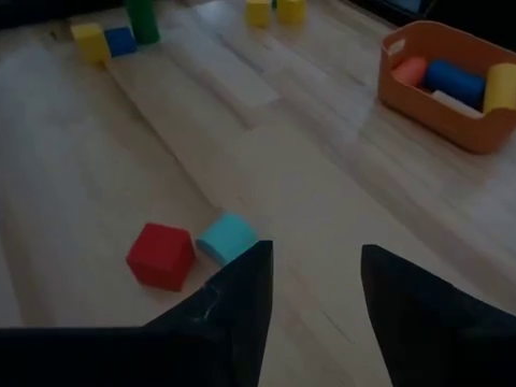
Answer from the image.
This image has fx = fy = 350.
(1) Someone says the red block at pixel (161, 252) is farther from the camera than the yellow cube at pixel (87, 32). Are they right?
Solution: No.
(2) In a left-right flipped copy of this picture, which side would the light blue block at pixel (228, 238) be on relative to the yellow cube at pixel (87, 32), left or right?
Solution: Left.
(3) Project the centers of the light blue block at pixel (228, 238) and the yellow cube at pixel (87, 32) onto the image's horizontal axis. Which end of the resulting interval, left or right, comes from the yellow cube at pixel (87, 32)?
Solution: Left.
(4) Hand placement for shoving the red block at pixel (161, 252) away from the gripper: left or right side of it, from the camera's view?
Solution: Right.
